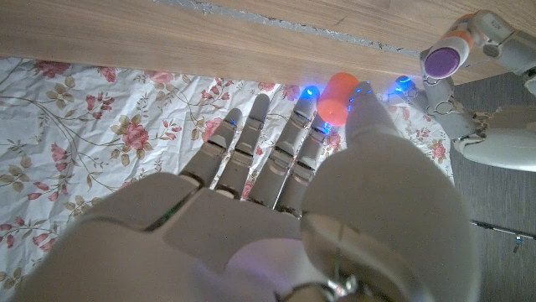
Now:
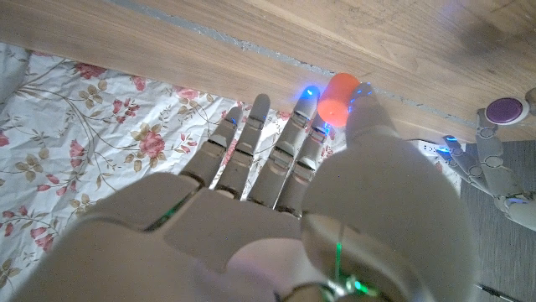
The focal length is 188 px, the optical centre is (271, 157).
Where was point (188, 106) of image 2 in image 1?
[165, 90]
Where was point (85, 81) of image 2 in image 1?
[50, 80]
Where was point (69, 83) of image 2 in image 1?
[34, 85]
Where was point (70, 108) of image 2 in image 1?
[42, 112]
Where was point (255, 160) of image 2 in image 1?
hidden
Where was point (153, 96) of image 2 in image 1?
[126, 85]
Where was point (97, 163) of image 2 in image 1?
[83, 163]
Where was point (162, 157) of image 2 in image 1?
[148, 147]
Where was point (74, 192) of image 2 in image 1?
[67, 195]
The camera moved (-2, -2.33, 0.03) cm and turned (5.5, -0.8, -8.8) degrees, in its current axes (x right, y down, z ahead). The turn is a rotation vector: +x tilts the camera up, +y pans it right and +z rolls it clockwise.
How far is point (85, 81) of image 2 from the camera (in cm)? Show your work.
Match in image 1: (50, 80)
Lens distortion: small, but non-square pixels can throw off triangulation
Depth ≈ 42.4 cm
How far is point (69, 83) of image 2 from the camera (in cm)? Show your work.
Match in image 1: (34, 85)
Lens distortion: small, but non-square pixels can throw off triangulation
Depth ≈ 41.6 cm
